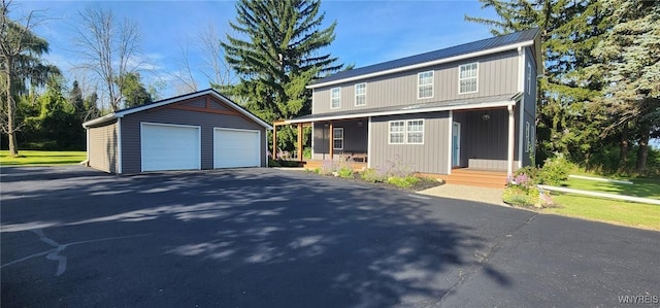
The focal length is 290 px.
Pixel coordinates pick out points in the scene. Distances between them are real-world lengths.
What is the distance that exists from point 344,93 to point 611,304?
645 inches

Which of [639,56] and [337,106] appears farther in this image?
[337,106]

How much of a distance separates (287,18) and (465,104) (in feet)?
66.9

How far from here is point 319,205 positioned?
7.05m

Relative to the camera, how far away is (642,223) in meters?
6.09

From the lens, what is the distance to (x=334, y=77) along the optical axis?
64.0 ft

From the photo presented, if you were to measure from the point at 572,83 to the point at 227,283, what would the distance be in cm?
2347

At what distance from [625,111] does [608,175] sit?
8.63 meters

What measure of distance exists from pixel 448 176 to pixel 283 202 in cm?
735

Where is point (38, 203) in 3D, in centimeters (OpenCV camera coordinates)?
(-665, 113, 664)

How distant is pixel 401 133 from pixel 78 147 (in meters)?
34.8

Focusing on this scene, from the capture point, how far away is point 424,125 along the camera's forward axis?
12.5m

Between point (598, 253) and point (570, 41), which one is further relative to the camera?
point (570, 41)

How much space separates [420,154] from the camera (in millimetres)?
12648

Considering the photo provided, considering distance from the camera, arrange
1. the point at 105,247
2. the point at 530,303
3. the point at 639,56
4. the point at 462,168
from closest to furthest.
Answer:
the point at 530,303 → the point at 105,247 → the point at 639,56 → the point at 462,168

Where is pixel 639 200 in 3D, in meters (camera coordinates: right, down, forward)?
(7.85, 1.18, 7.37)

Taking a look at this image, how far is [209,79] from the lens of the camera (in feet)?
103

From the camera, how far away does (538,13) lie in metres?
19.5

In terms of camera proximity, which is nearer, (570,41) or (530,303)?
(530,303)

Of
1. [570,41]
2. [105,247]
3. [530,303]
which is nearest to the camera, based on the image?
[530,303]

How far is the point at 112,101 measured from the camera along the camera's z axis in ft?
94.1

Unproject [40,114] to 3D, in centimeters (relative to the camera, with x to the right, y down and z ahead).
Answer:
(-2769, -375, 2783)

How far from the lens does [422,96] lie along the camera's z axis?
14.6m
